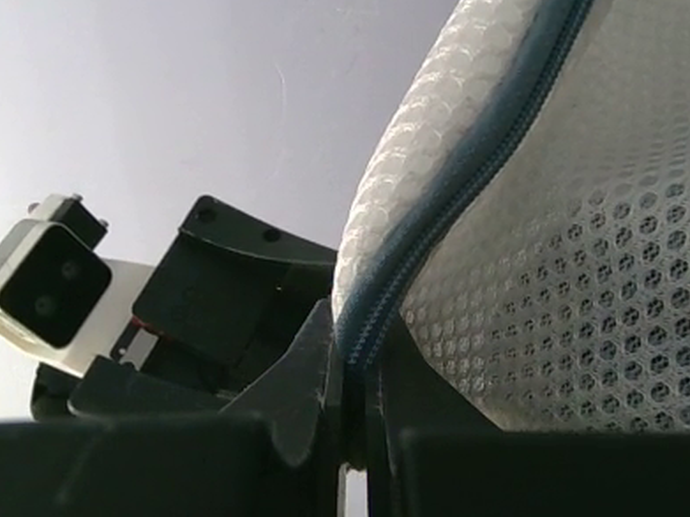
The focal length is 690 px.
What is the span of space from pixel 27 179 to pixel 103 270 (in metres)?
0.562

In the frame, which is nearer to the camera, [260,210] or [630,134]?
[630,134]

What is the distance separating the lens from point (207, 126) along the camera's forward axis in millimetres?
755

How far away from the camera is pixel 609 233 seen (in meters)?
0.111

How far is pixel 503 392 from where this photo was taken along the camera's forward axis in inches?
4.69

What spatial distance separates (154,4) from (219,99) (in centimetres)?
11.5

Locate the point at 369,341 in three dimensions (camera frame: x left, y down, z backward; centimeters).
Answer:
(-0.4, 1.2, -10.5)

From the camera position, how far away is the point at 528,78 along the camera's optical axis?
0.099m

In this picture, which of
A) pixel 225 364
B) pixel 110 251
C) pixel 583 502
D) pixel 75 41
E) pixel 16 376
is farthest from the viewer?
pixel 16 376

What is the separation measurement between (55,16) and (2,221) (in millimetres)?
258

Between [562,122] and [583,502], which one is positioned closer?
[583,502]

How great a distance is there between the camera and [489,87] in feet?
0.330

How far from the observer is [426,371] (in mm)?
97

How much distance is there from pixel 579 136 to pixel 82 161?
2.450ft

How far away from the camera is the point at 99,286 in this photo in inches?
11.85

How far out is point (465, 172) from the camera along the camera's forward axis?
10.2cm

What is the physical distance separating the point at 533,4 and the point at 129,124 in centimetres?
71.8

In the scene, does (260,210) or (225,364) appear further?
(260,210)

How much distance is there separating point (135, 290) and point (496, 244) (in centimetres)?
22.1

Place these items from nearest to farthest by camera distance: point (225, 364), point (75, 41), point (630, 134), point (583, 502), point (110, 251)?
point (583, 502)
point (630, 134)
point (225, 364)
point (75, 41)
point (110, 251)

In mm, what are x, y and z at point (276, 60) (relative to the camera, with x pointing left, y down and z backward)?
(72, -208, -720)

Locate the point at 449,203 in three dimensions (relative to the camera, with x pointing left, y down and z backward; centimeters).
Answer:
(-1.6, -0.8, -10.3)

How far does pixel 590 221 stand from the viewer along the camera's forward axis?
0.114 meters
